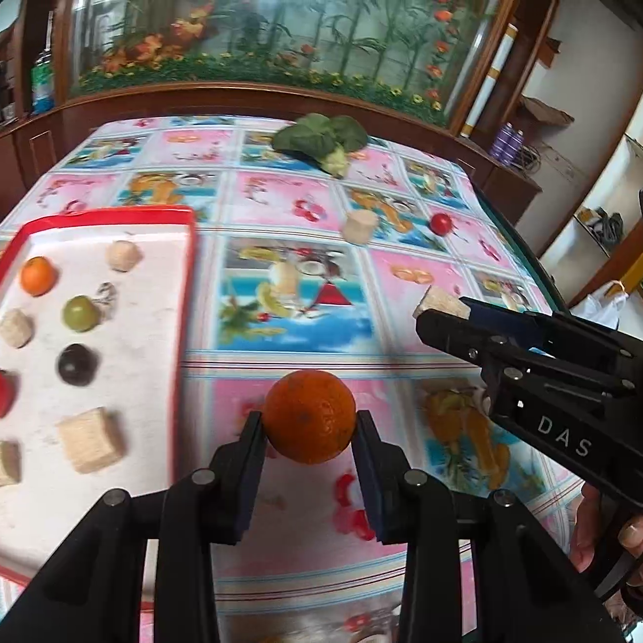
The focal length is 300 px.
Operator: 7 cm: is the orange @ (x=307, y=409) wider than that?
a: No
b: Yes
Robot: a
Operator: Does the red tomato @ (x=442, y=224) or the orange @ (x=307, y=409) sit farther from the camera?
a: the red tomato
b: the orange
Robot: a
